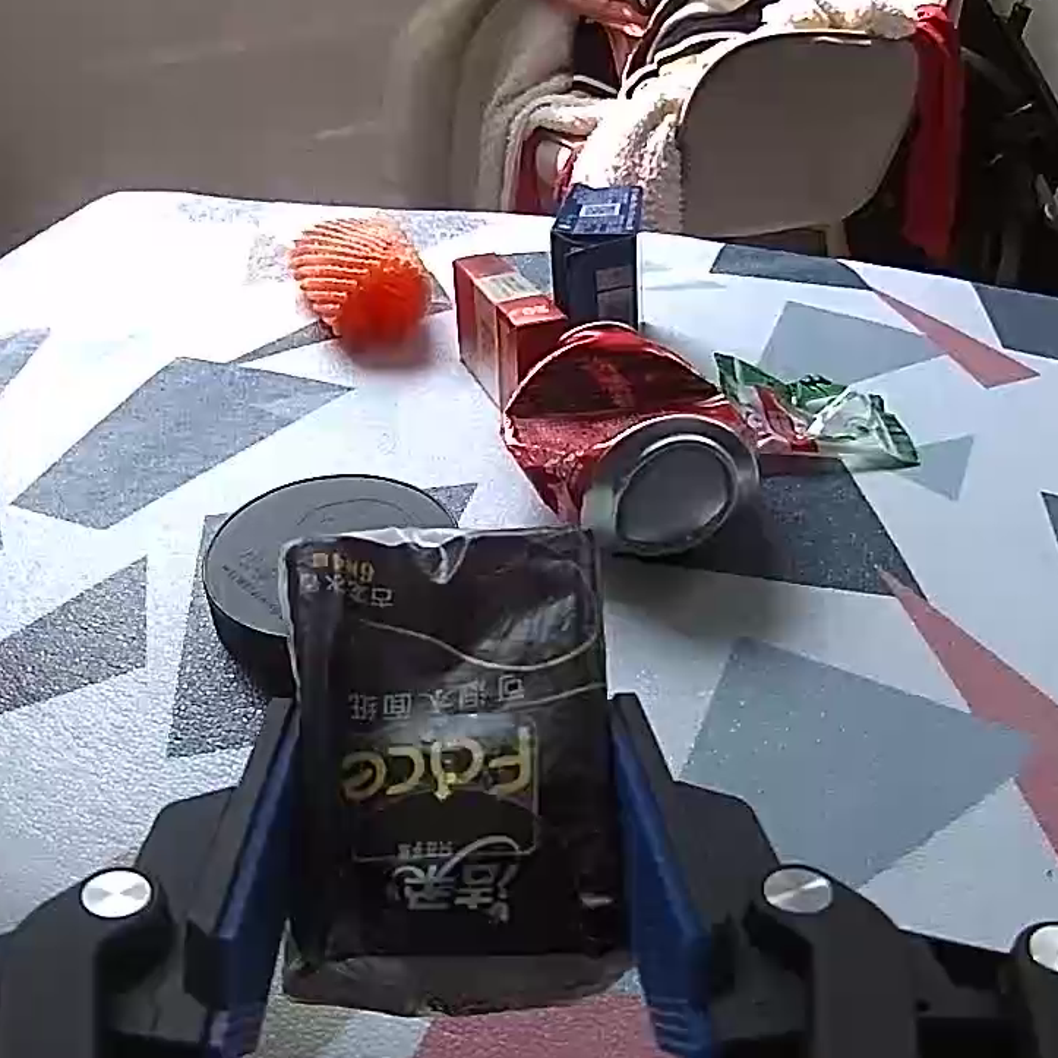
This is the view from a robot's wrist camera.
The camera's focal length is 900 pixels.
The black tissue packet has a width of 3.9 cm.
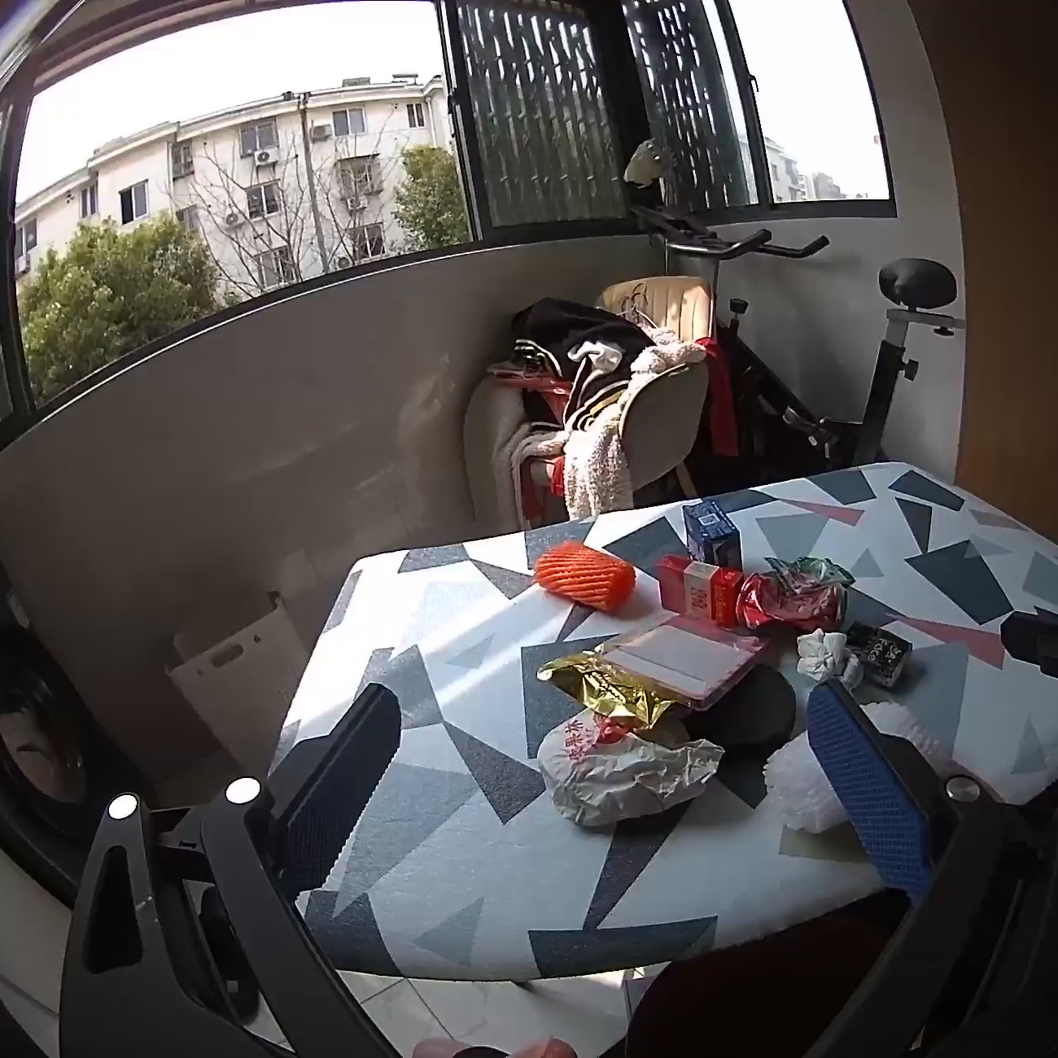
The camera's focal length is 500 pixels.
The gold foil wrapper has a width of 3.9 cm.
